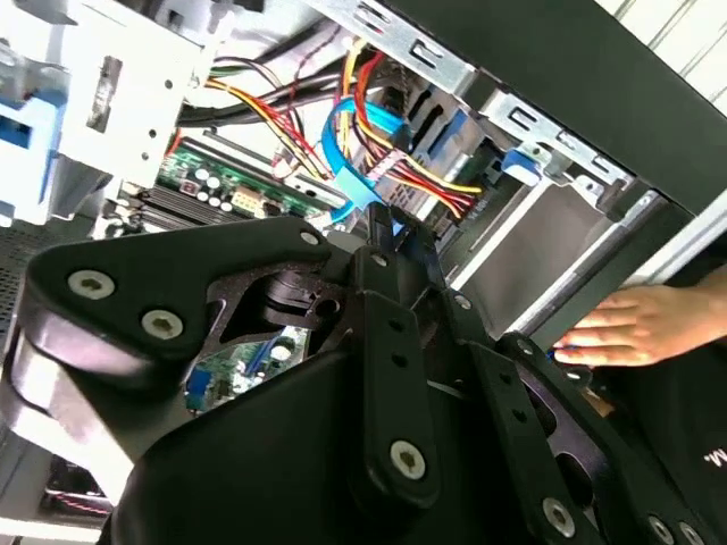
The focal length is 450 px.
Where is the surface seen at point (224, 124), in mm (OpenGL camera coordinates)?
(-85, 90, -276)

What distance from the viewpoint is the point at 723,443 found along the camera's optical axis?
574mm

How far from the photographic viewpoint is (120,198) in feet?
1.072

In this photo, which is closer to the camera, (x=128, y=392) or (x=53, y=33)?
(x=128, y=392)

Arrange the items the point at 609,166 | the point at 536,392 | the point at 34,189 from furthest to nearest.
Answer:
the point at 609,166
the point at 34,189
the point at 536,392

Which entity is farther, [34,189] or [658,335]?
[658,335]

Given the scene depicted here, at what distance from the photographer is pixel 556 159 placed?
206 millimetres

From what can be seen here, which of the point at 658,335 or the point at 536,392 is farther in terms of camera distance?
the point at 658,335

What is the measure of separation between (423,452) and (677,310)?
0.491 m

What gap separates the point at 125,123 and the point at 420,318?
0.129 meters

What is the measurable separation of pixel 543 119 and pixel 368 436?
6.11 inches

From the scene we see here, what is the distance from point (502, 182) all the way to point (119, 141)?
16.2 centimetres

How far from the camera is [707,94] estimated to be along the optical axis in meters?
0.360

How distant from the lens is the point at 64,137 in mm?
165

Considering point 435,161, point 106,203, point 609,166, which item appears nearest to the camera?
point 609,166

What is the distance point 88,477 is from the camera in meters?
0.345

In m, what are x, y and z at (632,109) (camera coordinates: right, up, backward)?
(0.105, 0.063, -0.173)

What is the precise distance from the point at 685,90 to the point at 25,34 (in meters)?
0.232

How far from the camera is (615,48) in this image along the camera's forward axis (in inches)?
6.21

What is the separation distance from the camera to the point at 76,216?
0.347 meters

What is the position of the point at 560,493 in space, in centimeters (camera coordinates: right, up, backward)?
(3.2, -3.6, -7.2)

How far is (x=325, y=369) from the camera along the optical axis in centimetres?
8.3

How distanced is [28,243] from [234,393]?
9.86 inches
